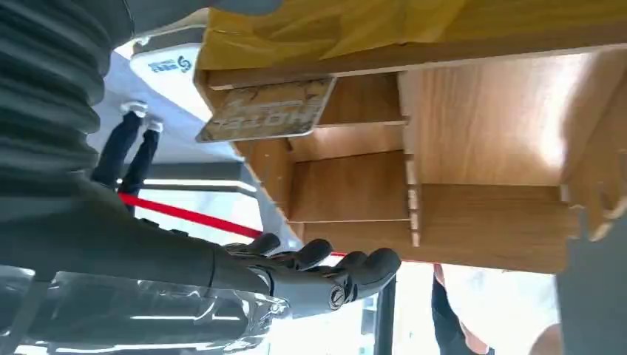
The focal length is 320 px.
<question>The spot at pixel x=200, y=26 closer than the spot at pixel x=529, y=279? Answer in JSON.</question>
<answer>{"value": true}</answer>
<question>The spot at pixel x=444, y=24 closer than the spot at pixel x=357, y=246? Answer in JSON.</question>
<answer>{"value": true}</answer>
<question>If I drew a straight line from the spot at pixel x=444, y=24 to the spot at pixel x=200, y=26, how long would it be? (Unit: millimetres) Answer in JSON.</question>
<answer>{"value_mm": 143}</answer>
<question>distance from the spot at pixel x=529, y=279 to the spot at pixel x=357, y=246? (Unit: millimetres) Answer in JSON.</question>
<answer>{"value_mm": 679}</answer>
